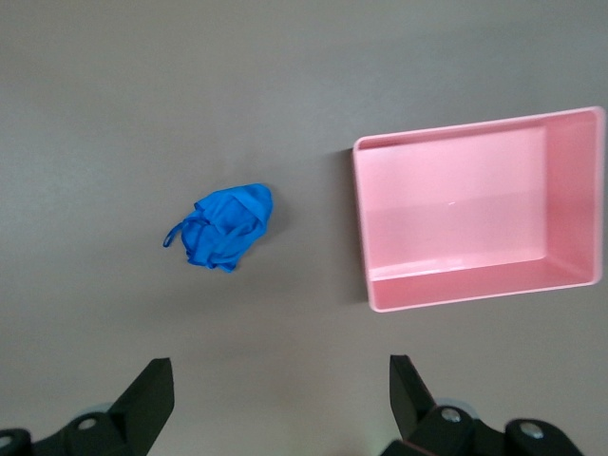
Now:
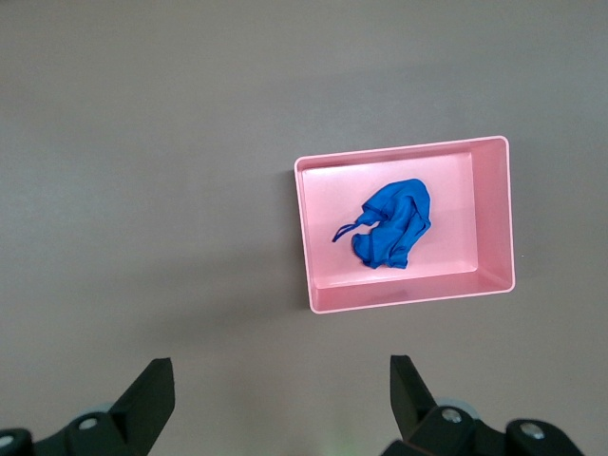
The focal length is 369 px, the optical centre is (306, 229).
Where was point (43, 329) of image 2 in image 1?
[71, 330]
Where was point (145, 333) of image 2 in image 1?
[182, 333]
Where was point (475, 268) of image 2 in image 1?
[543, 256]
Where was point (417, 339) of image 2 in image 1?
[476, 333]
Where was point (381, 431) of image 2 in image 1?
hidden
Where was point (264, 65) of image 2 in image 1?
[310, 28]
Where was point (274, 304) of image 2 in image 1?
[322, 299]
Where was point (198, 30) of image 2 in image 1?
out of view
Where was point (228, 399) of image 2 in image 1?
[273, 399]
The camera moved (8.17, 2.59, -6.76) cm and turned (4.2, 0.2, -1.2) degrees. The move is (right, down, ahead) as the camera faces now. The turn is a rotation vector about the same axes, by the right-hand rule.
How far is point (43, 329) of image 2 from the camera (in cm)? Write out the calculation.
Match in image 1: (71, 330)
Lens distortion: small
Corrected for the turn = (71, 330) rotated by (-4.2, -0.2, 1.2) degrees = (61, 355)
Disparity in y = 355 - 329 = 26 px
Pixels from centre = 355 - 229 = 126 px
Depth = (focal length * move down - pixels from centre * move ahead) / disparity = (369 * 2.59 - 126 * (-6.76)) / 26 = (955.71 - (-851.76)) / 26 = 1807.47 / 26 = 69.5 cm
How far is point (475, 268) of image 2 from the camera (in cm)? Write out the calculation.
Match in image 1: (543, 256)
Lens distortion: small
Corrected for the turn = (543, 256) rotated by (-4.2, -0.2, 1.2) degrees = (542, 288)
Disparity in x = 542 - 475 = 67 px
Pixels from centre = 542 - 306 = 236 px
Depth = (focal length * move right - pixels from centre * move ahead) / disparity = (369 * 8.17 - 236 * (-6.76)) / 67 = (3014.73 - (-1595.36)) / 67 = 4610.09 / 67 = 68.8 cm
